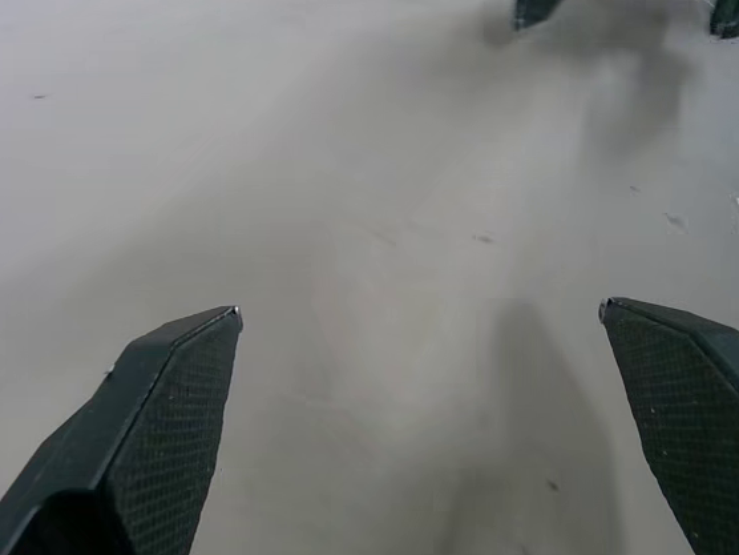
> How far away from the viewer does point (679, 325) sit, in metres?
0.076 m
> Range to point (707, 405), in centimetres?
6.8 cm
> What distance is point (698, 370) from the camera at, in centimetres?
7.0 cm
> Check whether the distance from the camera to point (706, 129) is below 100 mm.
No
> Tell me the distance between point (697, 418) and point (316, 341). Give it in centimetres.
7.8 cm
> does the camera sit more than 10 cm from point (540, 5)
Yes
